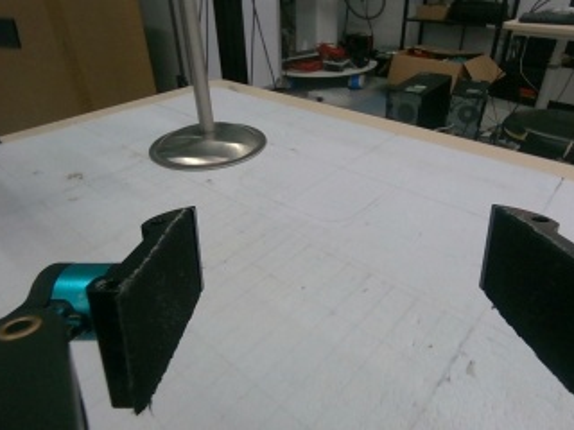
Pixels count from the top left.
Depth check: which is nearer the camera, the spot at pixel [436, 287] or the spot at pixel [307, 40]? spot at pixel [436, 287]
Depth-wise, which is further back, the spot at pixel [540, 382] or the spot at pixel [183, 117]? spot at pixel [183, 117]
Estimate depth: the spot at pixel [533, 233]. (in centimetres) 8.0
